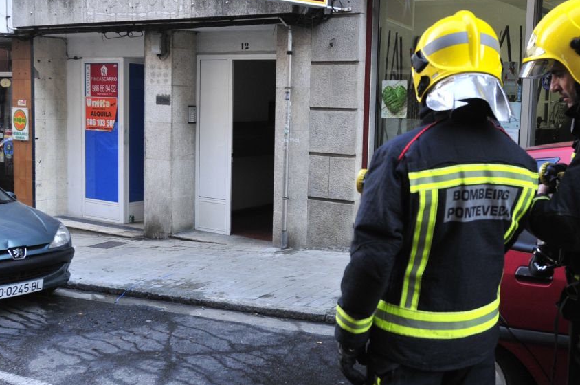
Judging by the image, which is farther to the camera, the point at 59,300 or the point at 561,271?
the point at 59,300

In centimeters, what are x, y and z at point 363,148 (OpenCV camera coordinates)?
(94, -56, 890)

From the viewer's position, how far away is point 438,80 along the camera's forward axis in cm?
249

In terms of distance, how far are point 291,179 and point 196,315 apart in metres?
3.00

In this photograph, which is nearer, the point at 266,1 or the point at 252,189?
the point at 266,1

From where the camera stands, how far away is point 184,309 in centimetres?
687

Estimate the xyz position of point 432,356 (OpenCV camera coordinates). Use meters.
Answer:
(0.50, 0.57, 2.45)

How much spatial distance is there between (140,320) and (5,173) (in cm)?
739

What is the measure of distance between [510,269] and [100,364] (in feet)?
10.2

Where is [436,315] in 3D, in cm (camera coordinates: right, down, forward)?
(52, 43, 247)

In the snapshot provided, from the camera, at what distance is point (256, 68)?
11.5 meters

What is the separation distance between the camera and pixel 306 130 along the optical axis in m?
9.04

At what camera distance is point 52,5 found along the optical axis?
1094 centimetres

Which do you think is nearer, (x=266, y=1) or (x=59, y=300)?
(x=59, y=300)

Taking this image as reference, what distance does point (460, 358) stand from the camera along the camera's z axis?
2494mm

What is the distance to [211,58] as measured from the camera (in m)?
10.3

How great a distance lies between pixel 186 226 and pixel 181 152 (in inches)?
45.5

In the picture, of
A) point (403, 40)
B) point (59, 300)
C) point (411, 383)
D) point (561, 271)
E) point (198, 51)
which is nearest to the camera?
point (411, 383)

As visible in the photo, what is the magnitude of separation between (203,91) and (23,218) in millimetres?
4066

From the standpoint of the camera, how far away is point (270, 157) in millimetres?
12230

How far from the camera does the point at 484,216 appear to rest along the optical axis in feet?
8.18

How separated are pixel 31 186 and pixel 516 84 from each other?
8114mm

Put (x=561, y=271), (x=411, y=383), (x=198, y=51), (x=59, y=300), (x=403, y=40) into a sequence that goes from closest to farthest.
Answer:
(x=411, y=383), (x=561, y=271), (x=59, y=300), (x=403, y=40), (x=198, y=51)
